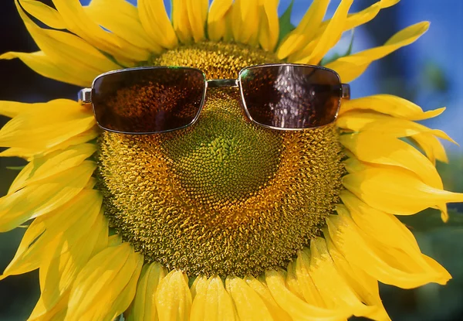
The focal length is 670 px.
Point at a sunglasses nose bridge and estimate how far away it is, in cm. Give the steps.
Pixel: (222, 83)
Edge pixels: (206, 83), (238, 83)
Size in the image = 238 - 206 = 32 px
Actual size ≈ 1.6 cm
Depth = focal length × actual size / size in the image = 670 × 1.6 / 32 = 33.5 cm
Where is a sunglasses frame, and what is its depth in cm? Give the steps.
Pixel: (214, 83)
Edge pixels: (78, 97), (349, 90)
Size in the image = √((349 - 78)² + (97 - 90)²) = 271 px
Actual size ≈ 14.1 cm
Depth = focal length × actual size / size in the image = 670 × 14.1 / 271 = 34.9 cm
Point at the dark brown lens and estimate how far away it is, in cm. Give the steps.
Pixel: (148, 99)
Edge pixels: (93, 105), (204, 93)
Size in the image = √((204 - 93)² + (105 - 93)²) = 112 px
Actual size ≈ 5.7 cm
Depth = focal length × actual size / size in the image = 670 × 5.7 / 112 = 34.1 cm
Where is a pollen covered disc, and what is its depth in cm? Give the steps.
Pixel: (221, 179)
Edge pixels: (100, 182), (339, 179)
Size in the image = √((339 - 100)² + (182 - 179)²) = 239 px
Actual size ≈ 12.5 cm
Depth = focal length × actual size / size in the image = 670 × 12.5 / 239 = 35.0 cm
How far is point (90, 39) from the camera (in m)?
0.357
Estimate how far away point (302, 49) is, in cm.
37.3
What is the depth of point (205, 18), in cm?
36.8
